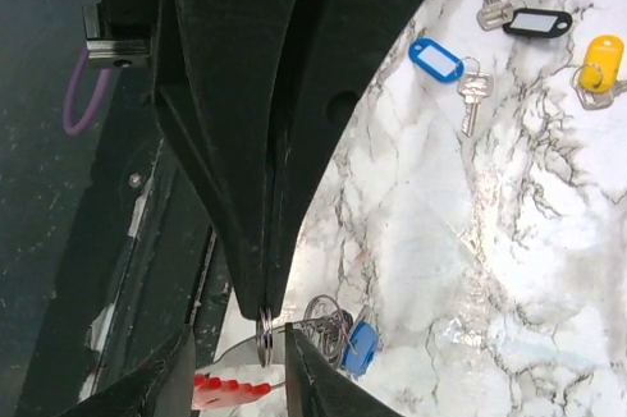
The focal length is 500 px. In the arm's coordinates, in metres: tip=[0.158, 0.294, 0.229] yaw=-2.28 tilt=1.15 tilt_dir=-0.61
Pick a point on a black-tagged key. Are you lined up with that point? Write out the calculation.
Black-tagged key: at (532, 22)
Spot straight below the gripper: (256, 351)
Gap right in the image: about 0.174 m
Gap up in the image: about 0.259 m
Image right, in the arm's axes = (cos(yaw), sin(yaw)) = (cos(-2.28), sin(-2.28)) = (-0.651, -0.759)
Image up, in the arm's axes = (-sin(yaw), cos(yaw)) = (0.759, -0.651)
Move = gap right * image right + gap up * image up = 0.174 * (-0.651, -0.759) + 0.259 * (0.759, -0.651) = (0.083, -0.301) m
New position = tip + move = (0.158, 0.294) + (0.083, -0.301) = (0.241, -0.007) m
Distance to move = sqrt(0.083^2 + (-0.301)^2) = 0.312 m
Lined up (within 0.02 m)? 0.312 >= 0.02, so no
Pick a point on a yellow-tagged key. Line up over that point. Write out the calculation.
Yellow-tagged key: at (604, 55)
Spot straight below the gripper: (256, 351)
Gap right in the image: about 0.217 m
Gap up in the image: about 0.223 m
Image right, in the arm's axes = (cos(yaw), sin(yaw)) = (cos(-2.28), sin(-2.28)) = (-0.651, -0.759)
Image up, in the arm's axes = (-sin(yaw), cos(yaw)) = (0.759, -0.651)
Move = gap right * image right + gap up * image up = 0.217 * (-0.651, -0.759) + 0.223 * (0.759, -0.651) = (0.028, -0.310) m
New position = tip + move = (0.158, 0.294) + (0.028, -0.310) = (0.186, -0.016) m
Distance to move = sqrt(0.028^2 + (-0.310)^2) = 0.311 m
Already lined up (within 0.02 m)? 0.311 >= 0.02, so no
